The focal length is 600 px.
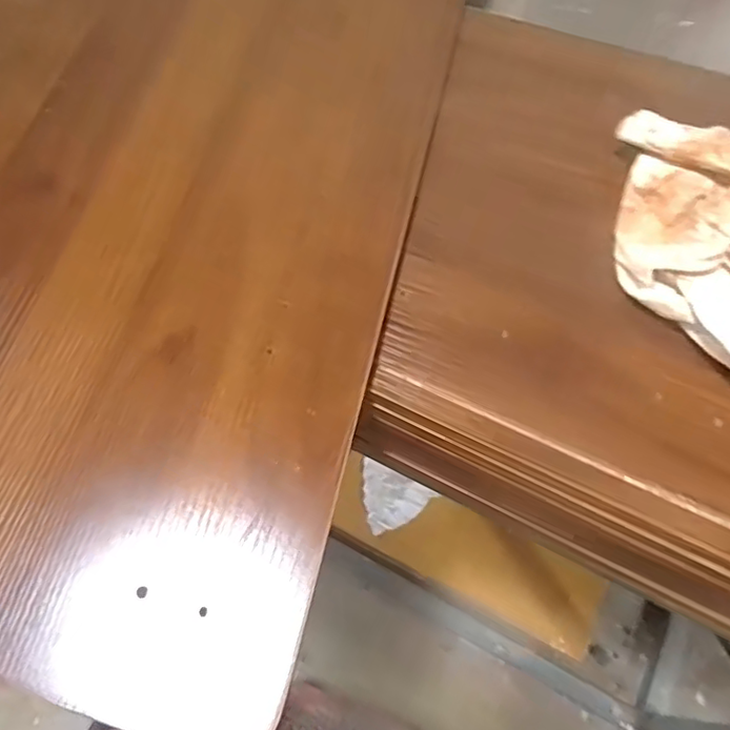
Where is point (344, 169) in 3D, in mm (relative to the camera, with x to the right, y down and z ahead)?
(-18, -131, 405)

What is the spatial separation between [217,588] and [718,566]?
265 mm

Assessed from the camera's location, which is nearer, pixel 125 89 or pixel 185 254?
pixel 185 254

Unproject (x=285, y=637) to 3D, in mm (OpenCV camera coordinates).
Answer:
(-40, 129, 284)

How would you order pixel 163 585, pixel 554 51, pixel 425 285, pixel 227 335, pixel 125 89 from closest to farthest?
pixel 163 585 → pixel 227 335 → pixel 425 285 → pixel 125 89 → pixel 554 51

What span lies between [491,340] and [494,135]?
177mm

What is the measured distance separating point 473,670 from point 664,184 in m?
1.040

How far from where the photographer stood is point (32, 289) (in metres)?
0.351

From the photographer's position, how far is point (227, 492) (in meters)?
0.310

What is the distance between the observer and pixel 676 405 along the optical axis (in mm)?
361

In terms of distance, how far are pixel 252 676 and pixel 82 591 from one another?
0.094 m

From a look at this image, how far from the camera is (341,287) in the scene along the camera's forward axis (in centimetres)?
37.0

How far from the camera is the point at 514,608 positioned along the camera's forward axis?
1211 mm

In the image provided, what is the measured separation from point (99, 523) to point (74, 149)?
0.277 meters

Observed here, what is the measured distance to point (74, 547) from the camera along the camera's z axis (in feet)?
0.964

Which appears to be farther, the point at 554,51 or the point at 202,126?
the point at 554,51

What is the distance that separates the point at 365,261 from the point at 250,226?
7.9cm

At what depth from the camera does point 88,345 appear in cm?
34.1

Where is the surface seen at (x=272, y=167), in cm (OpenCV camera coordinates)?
(-6.6, -13.4, 40.5)

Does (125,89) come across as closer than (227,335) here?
No

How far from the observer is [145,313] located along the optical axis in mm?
353

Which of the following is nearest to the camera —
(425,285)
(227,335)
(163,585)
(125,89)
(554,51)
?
(163,585)

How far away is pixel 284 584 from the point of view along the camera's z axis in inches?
11.55
